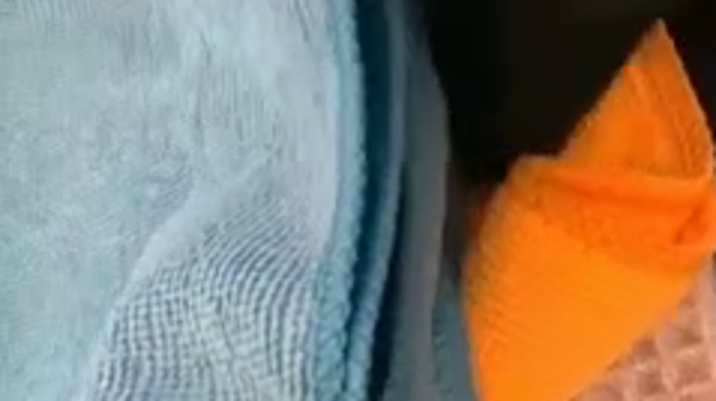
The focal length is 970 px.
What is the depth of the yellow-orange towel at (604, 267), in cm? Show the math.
Physical span ≈ 3.5 cm
Edge pixels: (510, 172), (660, 323)
Apparent span = sqrt((660 - 510)^2 + (323 - 172)^2) = 213 px
Distance from the camera = focal length * physical span / apparent span = 970 * 3.5 / 213 = 15.9 cm
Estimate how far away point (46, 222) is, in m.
0.212
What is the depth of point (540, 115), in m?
0.150
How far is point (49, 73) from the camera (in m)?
0.215
